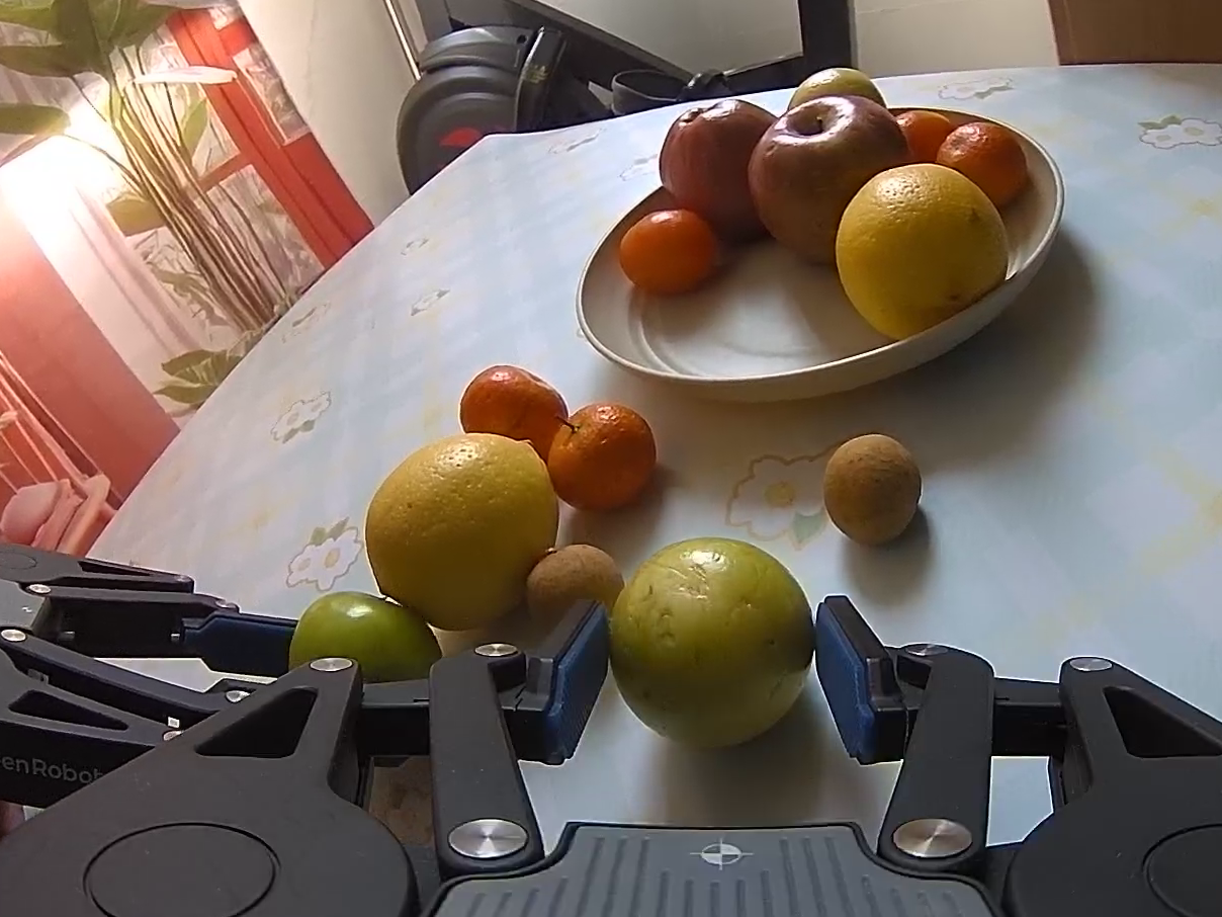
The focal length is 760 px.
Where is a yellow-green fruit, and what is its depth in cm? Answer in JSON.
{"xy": [711, 640], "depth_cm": 13.2}
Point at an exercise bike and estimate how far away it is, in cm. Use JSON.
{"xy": [544, 37], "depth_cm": 89.0}
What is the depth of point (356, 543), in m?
0.28
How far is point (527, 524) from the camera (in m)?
0.21
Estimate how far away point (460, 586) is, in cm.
19.8
